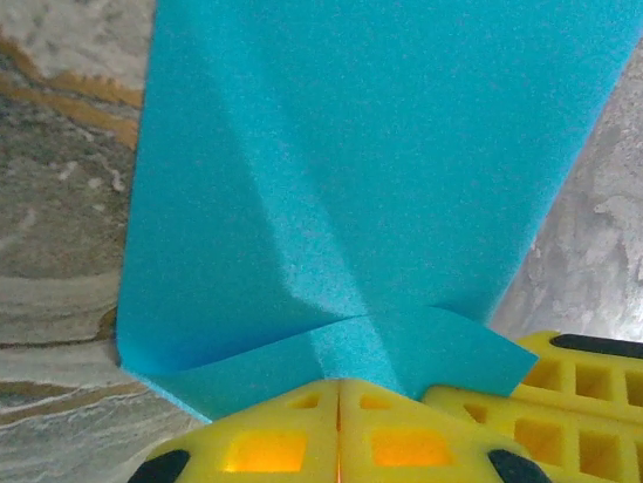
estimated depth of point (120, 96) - 5.0 cm
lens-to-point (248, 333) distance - 7.4 cm
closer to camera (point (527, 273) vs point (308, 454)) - Point (308, 454)
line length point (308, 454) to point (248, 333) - 2.1 cm
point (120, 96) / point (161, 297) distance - 2.7 cm
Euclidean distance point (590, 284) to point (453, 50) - 13.8 cm
